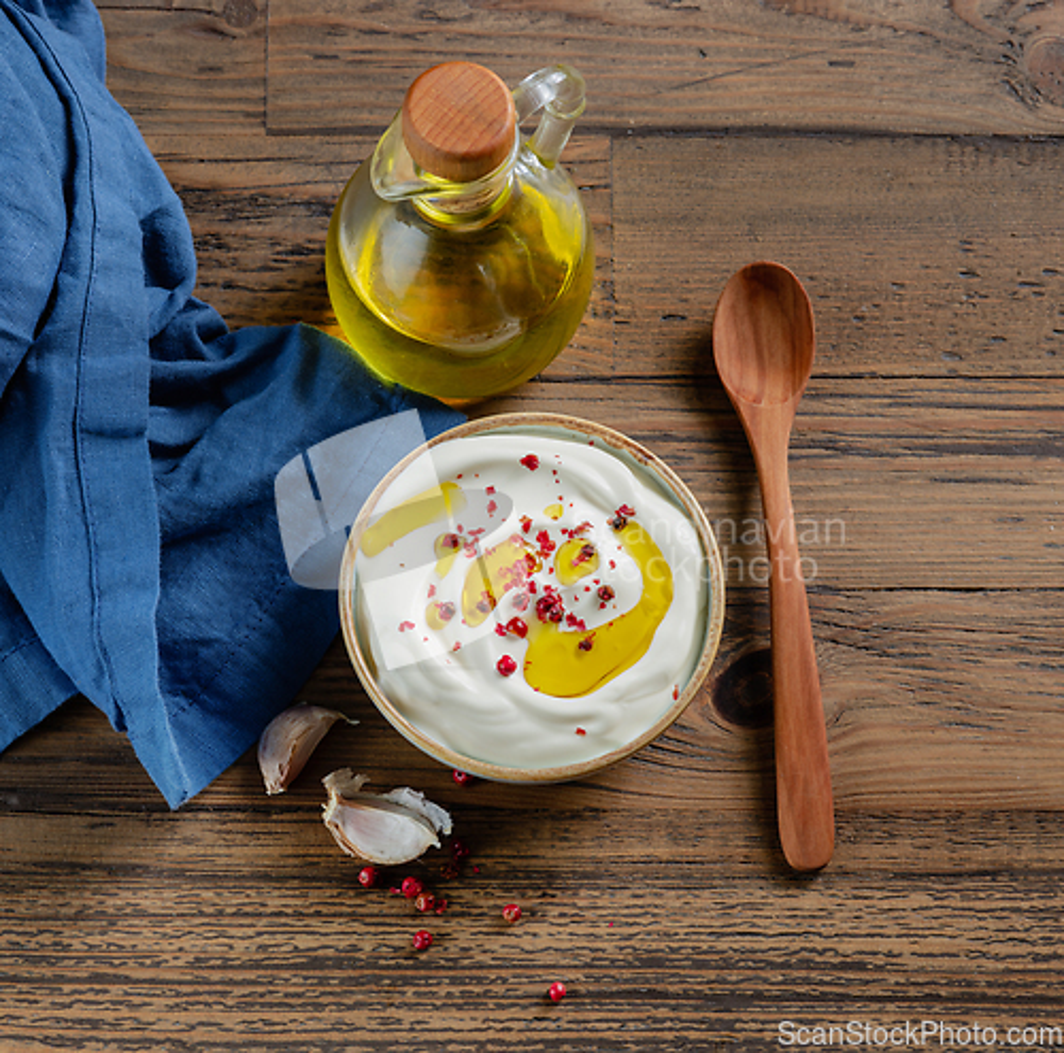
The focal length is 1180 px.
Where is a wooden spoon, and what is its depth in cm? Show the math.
Location: (769, 415)
Opposite edges: (756, 266), (811, 866)
Apparent size = √((811 − 756)² + (866 − 266)²) = 603 px
Real size ≈ 18.4 cm
Distance = focal length × real size ÷ apparent size = 1180 × 18.4 ÷ 603 = 36.0 cm
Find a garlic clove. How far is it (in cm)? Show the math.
Location: (381, 822)
Opposite edges: (326, 805), (439, 839)
Apparent size = √((439 − 326)² + (839 − 805)²) = 118 px
Real size ≈ 3.4 cm
Distance = focal length × real size ÷ apparent size = 1180 × 3.4 ÷ 118 = 34.0 cm
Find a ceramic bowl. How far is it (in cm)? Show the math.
Location: (633, 464)
Opposite edges: (369, 694), (692, 498)
Apparent size = √((692 − 369)² + (694 − 498)²) = 378 px
Real size ≈ 10.7 cm
Distance = focal length × real size ÷ apparent size = 1180 × 10.7 ÷ 378 = 33.4 cm
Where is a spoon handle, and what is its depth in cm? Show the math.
Location: (794, 690)
Opposite edges: (777, 456), (811, 868)
Apparent size = √((811 − 777)² + (868 − 456)²) = 413 px
Real size ≈ 12.3 cm
Distance = focal length × real size ÷ apparent size = 1180 × 12.3 ÷ 413 = 35.1 cm
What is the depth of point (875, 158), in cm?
38.0
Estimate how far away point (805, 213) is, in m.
0.377
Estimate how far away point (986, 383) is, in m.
0.375
